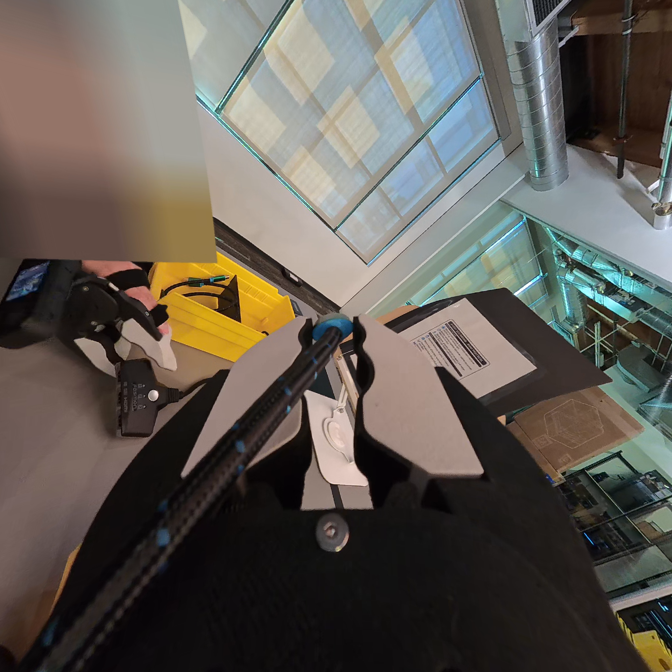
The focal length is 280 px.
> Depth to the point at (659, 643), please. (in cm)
322.0 centimetres
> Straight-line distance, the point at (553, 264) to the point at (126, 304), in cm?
605.6 centimetres
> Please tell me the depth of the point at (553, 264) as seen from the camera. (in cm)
478.4 centimetres
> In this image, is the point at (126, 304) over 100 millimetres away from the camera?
yes
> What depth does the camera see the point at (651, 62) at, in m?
2.197 metres
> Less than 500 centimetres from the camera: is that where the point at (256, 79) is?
yes
